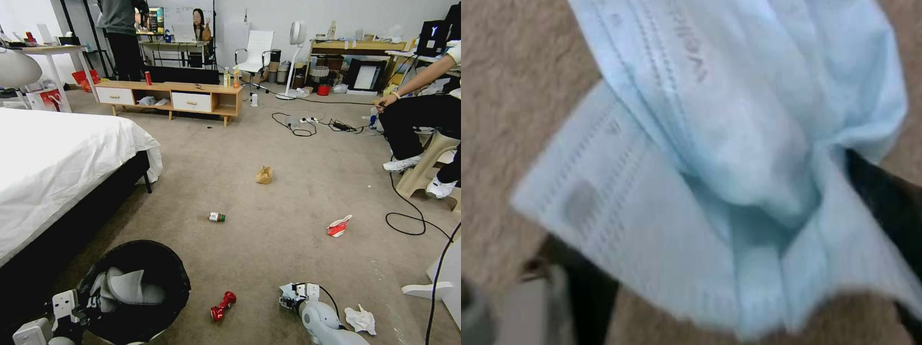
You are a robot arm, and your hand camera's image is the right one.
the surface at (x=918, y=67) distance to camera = 11.5 cm.
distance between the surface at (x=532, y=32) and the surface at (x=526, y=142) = 3.2 cm.
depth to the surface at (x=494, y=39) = 14.4 cm.
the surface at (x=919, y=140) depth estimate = 11.5 cm.
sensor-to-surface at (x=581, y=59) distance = 14.1 cm.
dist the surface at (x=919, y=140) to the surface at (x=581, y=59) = 12.3 cm.
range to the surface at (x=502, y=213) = 13.6 cm.
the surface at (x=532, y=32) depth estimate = 14.2 cm.
